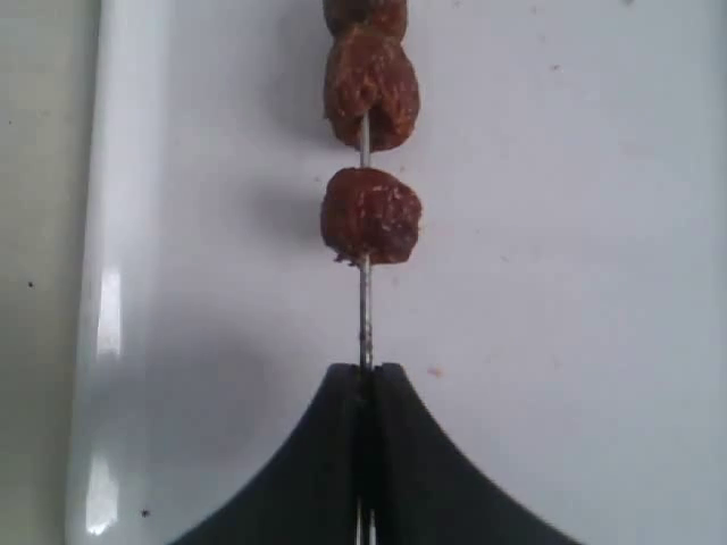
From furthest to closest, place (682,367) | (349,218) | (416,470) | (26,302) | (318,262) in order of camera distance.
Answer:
(26,302), (318,262), (682,367), (349,218), (416,470)

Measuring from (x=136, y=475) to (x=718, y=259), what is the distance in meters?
0.164

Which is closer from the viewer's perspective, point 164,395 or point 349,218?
point 349,218

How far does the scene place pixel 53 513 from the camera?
6.76 inches

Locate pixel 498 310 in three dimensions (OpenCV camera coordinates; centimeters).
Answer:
(3.5, 1.5, 14.2)

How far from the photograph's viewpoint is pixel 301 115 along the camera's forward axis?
161 millimetres

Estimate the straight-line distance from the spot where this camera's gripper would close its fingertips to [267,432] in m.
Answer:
0.048

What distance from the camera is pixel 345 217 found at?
0.104m

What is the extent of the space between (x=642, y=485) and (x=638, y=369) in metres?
0.027

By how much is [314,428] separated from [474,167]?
0.280 feet

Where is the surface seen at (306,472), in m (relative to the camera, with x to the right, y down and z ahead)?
(-0.007, 0.030, 0.076)

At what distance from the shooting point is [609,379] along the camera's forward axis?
135 mm

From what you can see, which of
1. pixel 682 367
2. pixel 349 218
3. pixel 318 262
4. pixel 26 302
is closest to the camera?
pixel 349 218

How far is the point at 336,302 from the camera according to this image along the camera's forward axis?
6.04 inches

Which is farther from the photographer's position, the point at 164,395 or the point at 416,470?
the point at 164,395

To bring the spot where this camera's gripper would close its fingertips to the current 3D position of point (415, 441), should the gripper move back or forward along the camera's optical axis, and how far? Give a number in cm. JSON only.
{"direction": "back", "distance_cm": 3.5}

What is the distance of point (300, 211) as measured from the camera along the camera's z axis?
6.24 inches

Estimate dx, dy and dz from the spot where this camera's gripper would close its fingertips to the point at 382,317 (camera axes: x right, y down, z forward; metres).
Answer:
(0.004, -0.016, 0.029)

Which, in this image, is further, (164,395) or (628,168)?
(164,395)

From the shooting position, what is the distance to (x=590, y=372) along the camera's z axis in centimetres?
13.6

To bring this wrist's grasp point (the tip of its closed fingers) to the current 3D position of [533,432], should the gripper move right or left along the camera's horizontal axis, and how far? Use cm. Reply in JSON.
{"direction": "right", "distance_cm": 4.0}

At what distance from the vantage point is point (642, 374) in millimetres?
133

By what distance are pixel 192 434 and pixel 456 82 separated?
12.3 centimetres

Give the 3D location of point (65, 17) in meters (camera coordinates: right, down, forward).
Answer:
(-0.099, -0.078, 0.190)

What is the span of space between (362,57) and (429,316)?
67 millimetres

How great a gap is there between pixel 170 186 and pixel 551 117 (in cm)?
11.0

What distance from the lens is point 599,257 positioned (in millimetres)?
138
